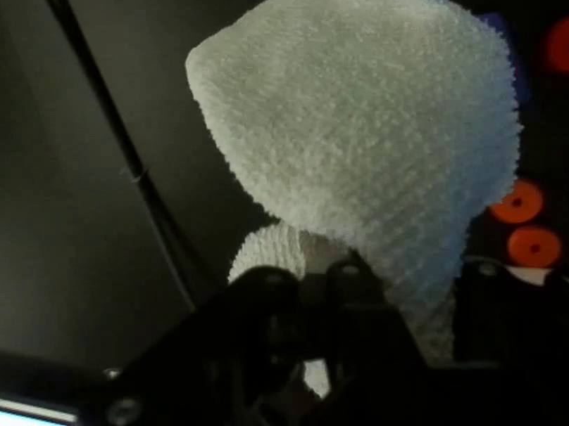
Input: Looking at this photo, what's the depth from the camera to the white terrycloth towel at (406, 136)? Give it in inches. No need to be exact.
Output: 5 in
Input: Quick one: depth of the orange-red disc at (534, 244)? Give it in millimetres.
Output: 399 mm
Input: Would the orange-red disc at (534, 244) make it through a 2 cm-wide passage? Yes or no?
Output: No
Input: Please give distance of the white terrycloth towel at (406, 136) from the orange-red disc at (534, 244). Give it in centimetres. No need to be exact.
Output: 32 cm
